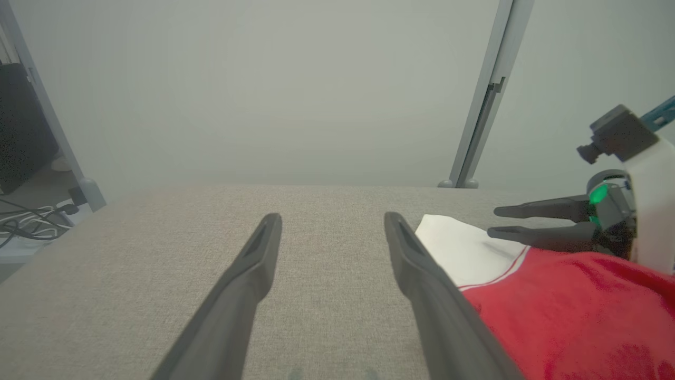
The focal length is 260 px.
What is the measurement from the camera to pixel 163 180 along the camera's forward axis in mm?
654

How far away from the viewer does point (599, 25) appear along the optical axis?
1.679ft

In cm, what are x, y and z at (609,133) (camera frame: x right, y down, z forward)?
(19.6, -5.1, 17.7)

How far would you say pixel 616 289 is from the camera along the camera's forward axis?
158mm

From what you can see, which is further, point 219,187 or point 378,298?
point 219,187

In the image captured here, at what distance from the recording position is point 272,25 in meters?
0.496

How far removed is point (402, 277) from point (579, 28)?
76.9cm

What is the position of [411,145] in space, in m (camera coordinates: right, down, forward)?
(0.183, -0.144, 0.645)

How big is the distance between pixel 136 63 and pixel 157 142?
0.170 meters

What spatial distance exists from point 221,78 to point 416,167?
19.79 inches

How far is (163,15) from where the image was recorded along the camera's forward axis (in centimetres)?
47.2

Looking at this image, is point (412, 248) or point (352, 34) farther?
point (352, 34)

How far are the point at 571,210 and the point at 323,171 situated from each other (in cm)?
51.2

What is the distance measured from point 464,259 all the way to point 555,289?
0.083 m

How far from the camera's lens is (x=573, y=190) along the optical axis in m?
0.726

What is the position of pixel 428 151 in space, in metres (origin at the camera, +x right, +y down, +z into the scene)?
(0.233, -0.131, 0.658)

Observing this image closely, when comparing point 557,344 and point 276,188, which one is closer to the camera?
point 557,344

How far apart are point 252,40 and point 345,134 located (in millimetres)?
273

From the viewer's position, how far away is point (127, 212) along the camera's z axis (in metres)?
0.328

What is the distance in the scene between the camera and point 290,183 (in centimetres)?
67.8

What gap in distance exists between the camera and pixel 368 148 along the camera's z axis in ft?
2.111

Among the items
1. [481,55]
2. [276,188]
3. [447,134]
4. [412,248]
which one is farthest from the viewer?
[447,134]

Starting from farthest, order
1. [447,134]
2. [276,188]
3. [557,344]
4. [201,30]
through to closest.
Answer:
[447,134] → [201,30] → [276,188] → [557,344]
